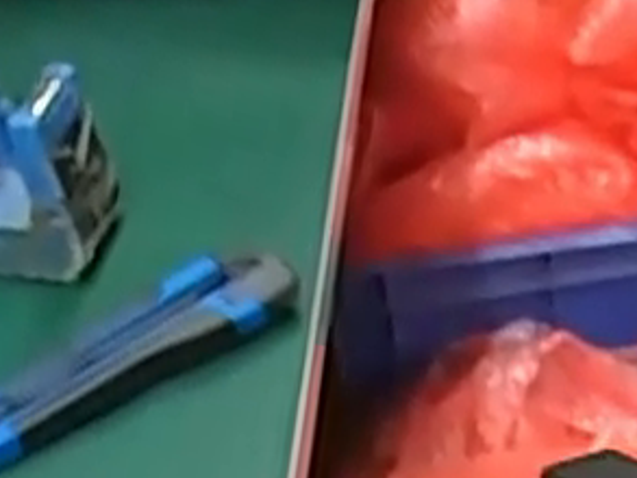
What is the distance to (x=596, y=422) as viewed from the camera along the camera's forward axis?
1195mm

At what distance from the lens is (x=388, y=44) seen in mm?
1233

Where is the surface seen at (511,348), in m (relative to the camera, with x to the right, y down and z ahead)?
(0.149, 0.085, 1.197)

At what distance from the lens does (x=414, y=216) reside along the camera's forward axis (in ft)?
4.00

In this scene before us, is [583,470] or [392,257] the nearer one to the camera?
[583,470]

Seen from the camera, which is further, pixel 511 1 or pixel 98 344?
pixel 511 1

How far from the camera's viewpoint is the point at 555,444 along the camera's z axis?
1187 millimetres

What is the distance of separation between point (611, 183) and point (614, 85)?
0.279ft

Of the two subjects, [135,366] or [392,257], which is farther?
[392,257]

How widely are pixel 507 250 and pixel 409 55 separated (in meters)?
0.17

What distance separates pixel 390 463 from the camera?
1216 mm

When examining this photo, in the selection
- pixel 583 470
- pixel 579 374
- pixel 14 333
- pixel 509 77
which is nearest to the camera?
pixel 583 470

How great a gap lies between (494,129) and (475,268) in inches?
5.66

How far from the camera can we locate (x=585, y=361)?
1193 millimetres

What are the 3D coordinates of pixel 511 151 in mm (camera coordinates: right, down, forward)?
(154, -70, 1240)

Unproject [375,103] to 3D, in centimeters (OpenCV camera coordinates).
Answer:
(4.5, -10.9, 125.2)

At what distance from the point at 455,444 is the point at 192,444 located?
2.091ft

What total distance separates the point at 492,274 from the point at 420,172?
10.0 centimetres

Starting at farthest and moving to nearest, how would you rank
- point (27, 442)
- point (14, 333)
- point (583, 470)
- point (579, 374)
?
point (579, 374)
point (14, 333)
point (27, 442)
point (583, 470)

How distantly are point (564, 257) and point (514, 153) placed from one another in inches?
3.65

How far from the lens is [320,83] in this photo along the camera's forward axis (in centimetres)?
81.3

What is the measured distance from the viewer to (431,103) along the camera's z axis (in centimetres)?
127.4

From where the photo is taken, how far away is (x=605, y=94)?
1.26 m
